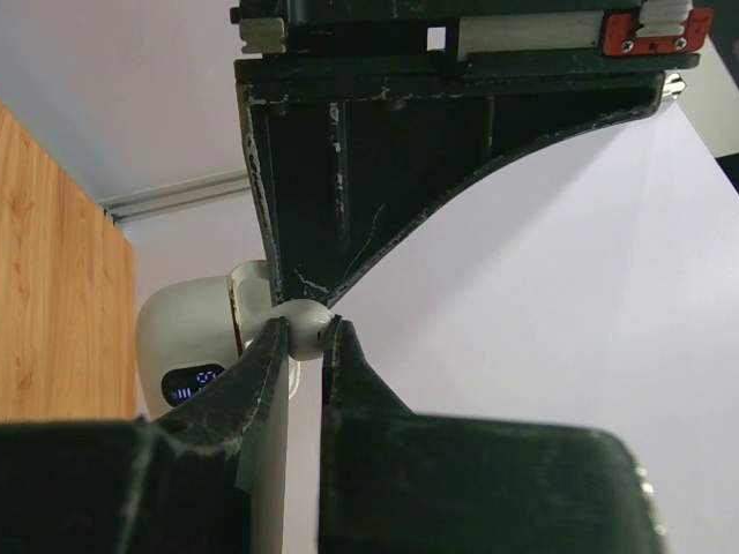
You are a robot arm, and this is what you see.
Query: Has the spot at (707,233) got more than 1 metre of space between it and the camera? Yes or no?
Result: no
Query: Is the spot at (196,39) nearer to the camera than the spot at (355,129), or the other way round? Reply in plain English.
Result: Going with the spot at (355,129).
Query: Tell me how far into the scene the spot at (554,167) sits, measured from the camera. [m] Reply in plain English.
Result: It's about 0.827 metres away.
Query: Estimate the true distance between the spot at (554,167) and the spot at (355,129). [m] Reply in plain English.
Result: ~0.772 metres
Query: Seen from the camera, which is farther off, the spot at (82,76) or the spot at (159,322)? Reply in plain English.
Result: It's the spot at (82,76).
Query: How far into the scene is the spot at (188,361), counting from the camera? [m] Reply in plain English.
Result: Looks like 0.135 metres.
